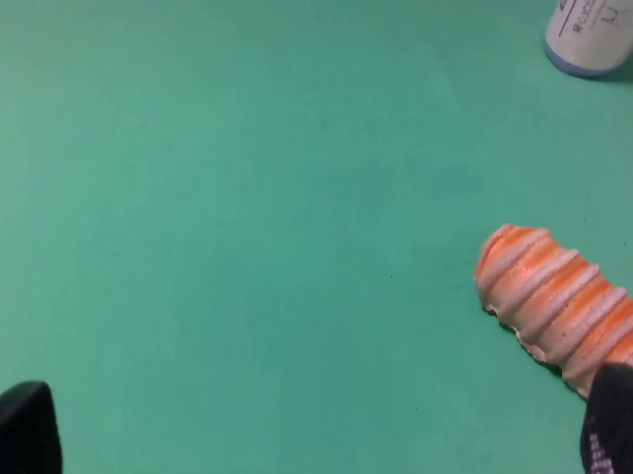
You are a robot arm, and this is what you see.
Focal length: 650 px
fingertip-to-loaf at pixel (x=558, y=306) lateral offset ... right by 14.1 centimeters
the loaf at pixel (x=558, y=306) depth from viewpoint ... 35.7 centimeters
